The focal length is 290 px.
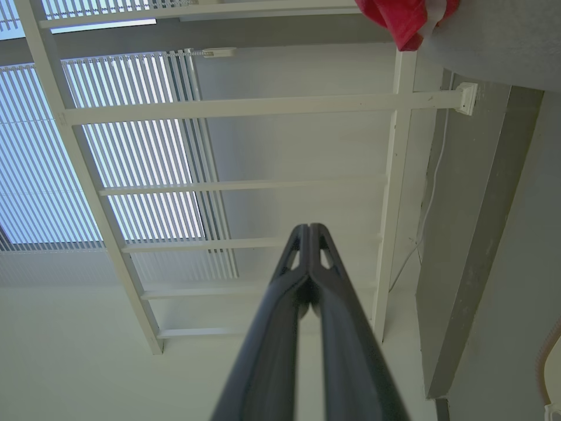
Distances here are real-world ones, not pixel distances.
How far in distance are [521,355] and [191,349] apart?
964 millimetres

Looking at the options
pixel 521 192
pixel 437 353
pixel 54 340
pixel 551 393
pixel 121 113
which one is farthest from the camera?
pixel 54 340

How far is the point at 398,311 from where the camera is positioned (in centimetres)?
109.7

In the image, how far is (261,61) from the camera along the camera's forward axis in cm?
68.5

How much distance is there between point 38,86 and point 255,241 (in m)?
0.74

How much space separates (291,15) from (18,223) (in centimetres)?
115.0

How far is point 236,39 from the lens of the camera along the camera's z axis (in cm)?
66.9

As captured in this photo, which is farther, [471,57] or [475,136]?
[475,136]

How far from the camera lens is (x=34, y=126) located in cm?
86.2

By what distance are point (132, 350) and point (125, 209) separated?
0.51m

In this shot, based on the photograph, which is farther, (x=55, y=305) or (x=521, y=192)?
(x=55, y=305)

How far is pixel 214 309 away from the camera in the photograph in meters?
1.09

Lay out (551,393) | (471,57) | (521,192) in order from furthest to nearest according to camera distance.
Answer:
(521,192), (551,393), (471,57)

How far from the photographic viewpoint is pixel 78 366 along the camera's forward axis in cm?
101.1

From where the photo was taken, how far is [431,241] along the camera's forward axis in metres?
0.81

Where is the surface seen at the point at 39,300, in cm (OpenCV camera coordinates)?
(-95.1, 35.4, 115.5)

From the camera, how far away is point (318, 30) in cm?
65.6

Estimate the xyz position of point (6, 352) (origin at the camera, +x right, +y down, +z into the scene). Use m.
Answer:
(-1.003, 0.521, 1.055)

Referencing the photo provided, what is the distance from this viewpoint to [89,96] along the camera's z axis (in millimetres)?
767

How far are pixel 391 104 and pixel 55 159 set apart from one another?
1.00 metres

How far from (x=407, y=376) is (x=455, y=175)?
0.76 meters

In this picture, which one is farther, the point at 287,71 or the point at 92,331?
the point at 92,331

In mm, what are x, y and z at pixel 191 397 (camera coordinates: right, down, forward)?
(-290, 610, 939)
